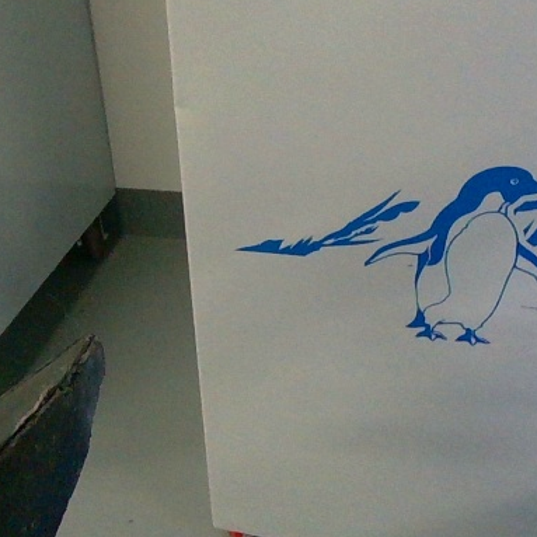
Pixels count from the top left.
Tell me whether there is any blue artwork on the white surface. Yes, there is blue artwork on the white surface.
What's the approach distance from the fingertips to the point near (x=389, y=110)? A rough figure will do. 23 centimeters or so.
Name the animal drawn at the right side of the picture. A penguin
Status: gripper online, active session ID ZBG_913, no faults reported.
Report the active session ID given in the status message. The active session ID is ZBG_913.
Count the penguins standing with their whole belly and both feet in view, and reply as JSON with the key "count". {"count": 1}
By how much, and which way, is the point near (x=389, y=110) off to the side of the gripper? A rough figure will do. Something like 6 centimeters right.
